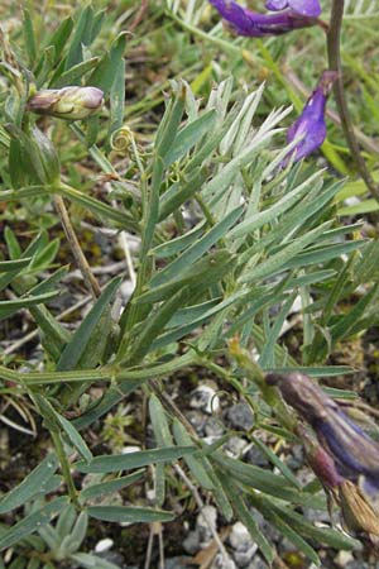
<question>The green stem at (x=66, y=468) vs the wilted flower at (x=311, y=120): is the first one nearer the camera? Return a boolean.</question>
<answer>True</answer>
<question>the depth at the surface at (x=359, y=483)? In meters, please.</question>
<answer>It's 0.256 meters away.</answer>
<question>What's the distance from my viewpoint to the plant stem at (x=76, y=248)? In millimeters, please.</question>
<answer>The camera is 323 millimeters from the plant stem at (x=76, y=248).</answer>
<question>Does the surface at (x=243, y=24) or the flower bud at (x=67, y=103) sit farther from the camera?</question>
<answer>That would be the surface at (x=243, y=24).</answer>
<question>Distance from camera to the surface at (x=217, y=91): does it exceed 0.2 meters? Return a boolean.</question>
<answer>True</answer>
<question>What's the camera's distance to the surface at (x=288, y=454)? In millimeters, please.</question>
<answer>393 millimeters from the camera.</answer>
